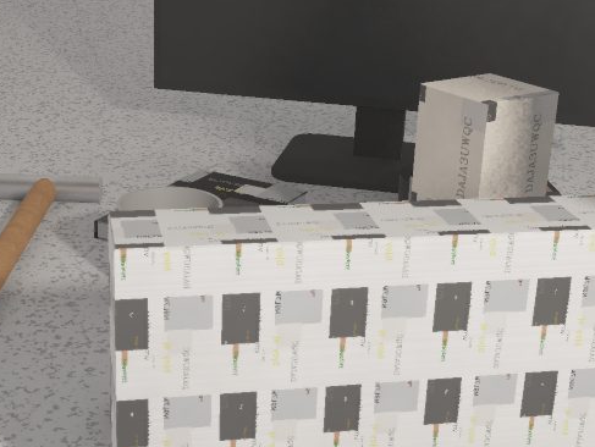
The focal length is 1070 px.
| closest to lens, the hammer at (16, 235) or the spot at pixel (325, 410) | spot at pixel (325, 410) |
| depth of the box at (376, 368) (centimetres) | 55.9 |
| front-most of the spot at pixel (81, 71), the spot at pixel (142, 243) | spot at pixel (142, 243) |
| farther from camera (the spot at pixel (258, 321) vs the spot at pixel (512, 44)) | spot at pixel (512, 44) |
| the spot at pixel (306, 363) vs the spot at pixel (372, 130) farther | spot at pixel (372, 130) |
